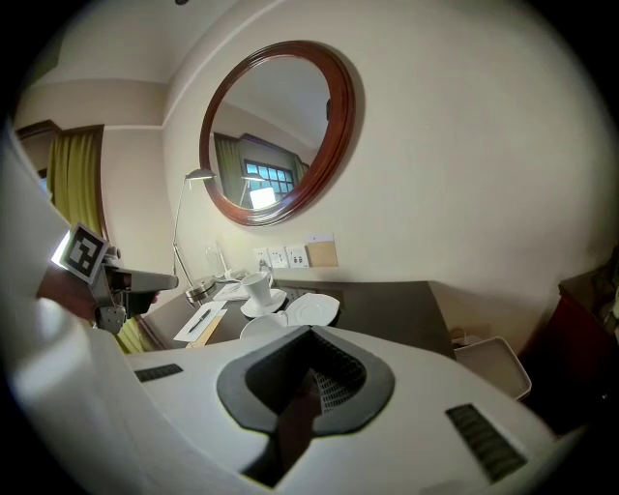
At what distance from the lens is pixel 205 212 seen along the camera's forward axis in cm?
74.6

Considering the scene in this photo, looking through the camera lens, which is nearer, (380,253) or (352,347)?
(352,347)

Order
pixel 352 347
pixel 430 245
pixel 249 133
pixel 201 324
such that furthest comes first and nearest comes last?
pixel 249 133 > pixel 201 324 > pixel 430 245 > pixel 352 347

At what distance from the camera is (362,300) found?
14.86 inches

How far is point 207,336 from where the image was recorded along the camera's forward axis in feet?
1.09

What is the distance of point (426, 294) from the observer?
31.7 centimetres

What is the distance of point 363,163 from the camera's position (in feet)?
1.17

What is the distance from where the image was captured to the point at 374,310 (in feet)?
1.06

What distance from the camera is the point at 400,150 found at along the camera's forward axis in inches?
11.90

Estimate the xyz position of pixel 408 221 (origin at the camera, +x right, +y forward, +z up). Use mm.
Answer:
(267, 354, 78)

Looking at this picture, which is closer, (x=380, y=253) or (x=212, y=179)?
(x=380, y=253)

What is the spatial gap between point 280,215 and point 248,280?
0.25 meters

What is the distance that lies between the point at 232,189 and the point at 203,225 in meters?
0.42

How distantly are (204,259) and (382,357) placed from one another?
119.2cm

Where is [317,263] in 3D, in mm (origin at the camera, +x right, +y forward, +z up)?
(23, 523, -48)

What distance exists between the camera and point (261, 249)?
61.9 cm

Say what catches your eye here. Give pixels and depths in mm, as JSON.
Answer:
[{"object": "cup", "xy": [260, 327], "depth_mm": 248}]

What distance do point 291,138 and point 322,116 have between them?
4.72 inches
